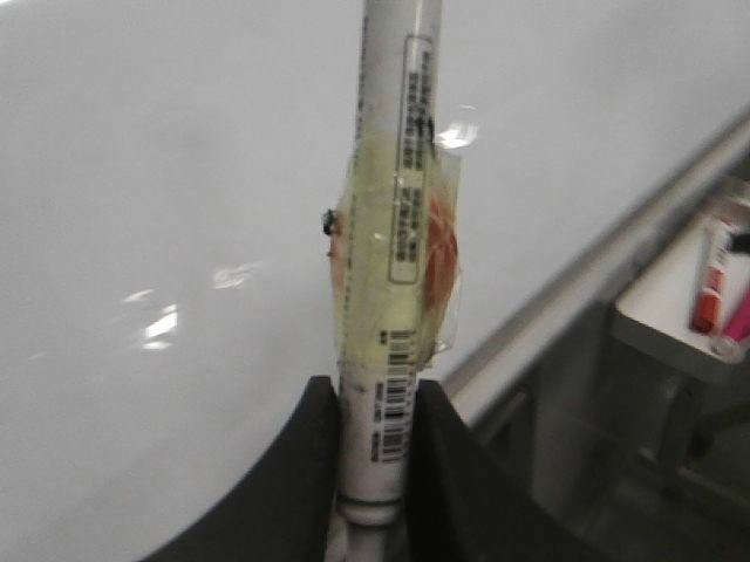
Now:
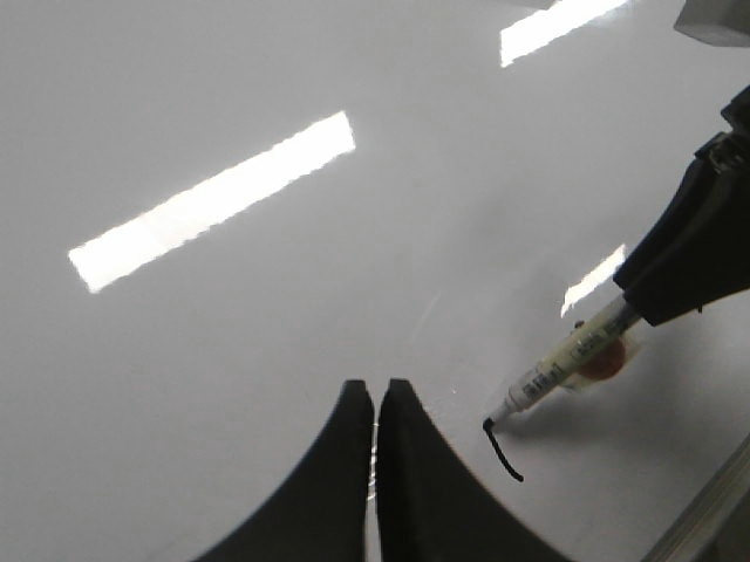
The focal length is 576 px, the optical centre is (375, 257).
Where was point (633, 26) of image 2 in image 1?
out of view
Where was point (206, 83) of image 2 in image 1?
out of view
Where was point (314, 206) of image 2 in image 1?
out of view
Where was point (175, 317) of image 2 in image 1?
out of view
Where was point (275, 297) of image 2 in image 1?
out of view
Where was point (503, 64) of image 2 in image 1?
out of view
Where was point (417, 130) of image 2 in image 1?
out of view
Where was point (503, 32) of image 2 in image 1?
out of view
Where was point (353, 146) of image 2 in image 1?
out of view
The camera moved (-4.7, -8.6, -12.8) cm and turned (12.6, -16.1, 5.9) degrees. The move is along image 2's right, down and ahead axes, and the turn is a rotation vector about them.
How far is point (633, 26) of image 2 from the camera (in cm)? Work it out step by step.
In image 1: out of view, so can't triangulate
Depth ≈ 49.4 cm
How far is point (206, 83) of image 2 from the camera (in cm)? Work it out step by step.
In image 1: out of view, so can't triangulate
Depth ≈ 36.5 cm
